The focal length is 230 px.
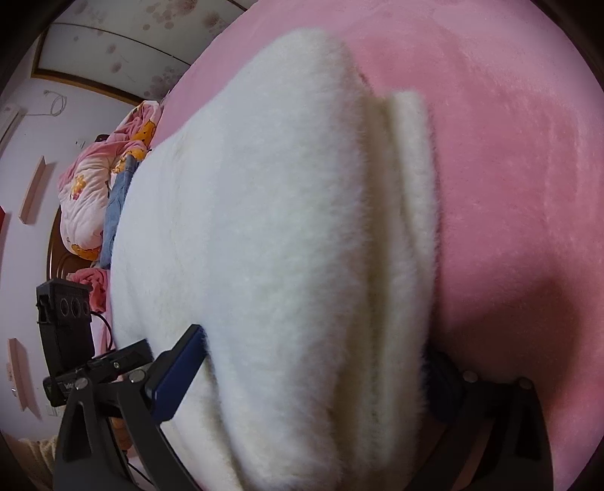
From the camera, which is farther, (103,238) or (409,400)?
(103,238)

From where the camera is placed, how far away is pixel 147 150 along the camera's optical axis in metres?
0.851

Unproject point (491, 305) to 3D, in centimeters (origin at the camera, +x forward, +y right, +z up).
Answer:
(5.1, 5.7, -1.4)

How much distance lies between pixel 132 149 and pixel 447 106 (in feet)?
3.928

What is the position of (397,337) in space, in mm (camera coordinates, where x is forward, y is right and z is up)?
(62, 29, -23)

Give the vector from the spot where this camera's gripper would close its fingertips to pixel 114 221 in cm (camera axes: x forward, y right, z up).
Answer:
(34.8, -51.8, 14.3)

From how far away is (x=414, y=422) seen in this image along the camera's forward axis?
0.060m

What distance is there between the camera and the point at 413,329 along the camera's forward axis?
0.062m

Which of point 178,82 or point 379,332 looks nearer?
point 379,332

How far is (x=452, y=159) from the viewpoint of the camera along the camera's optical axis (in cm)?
6.3

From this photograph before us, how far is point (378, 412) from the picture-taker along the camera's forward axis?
6.0 cm

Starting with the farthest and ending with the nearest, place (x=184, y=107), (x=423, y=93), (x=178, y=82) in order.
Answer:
(x=178, y=82)
(x=184, y=107)
(x=423, y=93)

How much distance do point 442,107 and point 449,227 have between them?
5.2 centimetres

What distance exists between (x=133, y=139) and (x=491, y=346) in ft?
4.333

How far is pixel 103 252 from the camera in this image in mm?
491

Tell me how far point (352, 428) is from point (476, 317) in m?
0.052

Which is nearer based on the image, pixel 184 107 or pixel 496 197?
pixel 496 197

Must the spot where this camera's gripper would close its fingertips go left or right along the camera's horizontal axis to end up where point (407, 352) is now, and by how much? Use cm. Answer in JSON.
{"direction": "right", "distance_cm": 3.1}

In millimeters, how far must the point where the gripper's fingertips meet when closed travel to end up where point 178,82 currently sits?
1457

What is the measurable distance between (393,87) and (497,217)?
74mm

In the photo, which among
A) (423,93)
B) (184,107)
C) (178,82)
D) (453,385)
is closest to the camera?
(453,385)

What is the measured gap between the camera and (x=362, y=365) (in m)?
0.062

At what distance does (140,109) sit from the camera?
88.6cm

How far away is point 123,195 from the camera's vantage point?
1.395 ft

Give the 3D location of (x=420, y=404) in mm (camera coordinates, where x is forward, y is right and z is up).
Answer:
(61, 41, -50)

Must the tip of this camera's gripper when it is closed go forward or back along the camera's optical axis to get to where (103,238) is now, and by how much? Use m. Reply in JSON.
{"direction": "forward", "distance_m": 0.388}

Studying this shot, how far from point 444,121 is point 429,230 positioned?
4.5 centimetres
